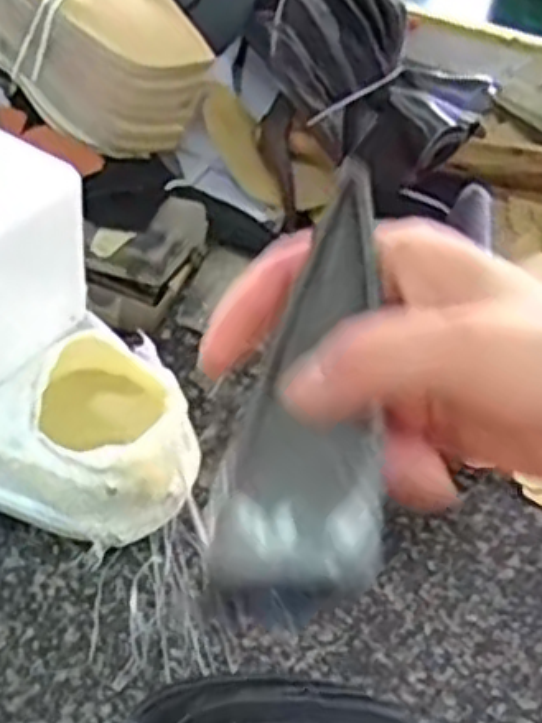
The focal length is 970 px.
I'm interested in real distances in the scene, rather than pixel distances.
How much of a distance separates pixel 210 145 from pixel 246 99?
0.047 m

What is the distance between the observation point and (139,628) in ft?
1.351

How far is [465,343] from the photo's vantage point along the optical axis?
27.2cm

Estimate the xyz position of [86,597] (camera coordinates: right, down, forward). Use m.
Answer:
(-0.082, 0.105, 0.420)

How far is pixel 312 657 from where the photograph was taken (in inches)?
16.16

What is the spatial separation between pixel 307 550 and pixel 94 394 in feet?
0.670

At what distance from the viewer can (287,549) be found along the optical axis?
279mm

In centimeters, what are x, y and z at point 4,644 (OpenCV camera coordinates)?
(-11.5, 12.2, 39.9)

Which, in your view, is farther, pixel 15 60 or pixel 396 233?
pixel 15 60

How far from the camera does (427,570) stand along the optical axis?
17.69 inches

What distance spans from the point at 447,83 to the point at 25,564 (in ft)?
1.137

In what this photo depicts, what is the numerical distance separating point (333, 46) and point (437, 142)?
0.253 ft

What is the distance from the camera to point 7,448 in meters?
0.411

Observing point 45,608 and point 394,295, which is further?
point 45,608

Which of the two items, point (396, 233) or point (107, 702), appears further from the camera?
point (107, 702)

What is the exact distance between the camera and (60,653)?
40.0 cm

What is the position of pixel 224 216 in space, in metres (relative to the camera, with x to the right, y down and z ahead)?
(-0.030, -0.088, 0.626)

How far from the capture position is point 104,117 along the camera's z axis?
56.1cm

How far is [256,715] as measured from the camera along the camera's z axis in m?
0.289

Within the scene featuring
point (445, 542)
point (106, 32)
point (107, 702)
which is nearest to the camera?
point (107, 702)

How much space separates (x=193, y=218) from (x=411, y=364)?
30.4 centimetres

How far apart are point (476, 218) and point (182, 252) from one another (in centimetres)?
17.0

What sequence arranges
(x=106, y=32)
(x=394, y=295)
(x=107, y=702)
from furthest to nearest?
(x=106, y=32), (x=107, y=702), (x=394, y=295)
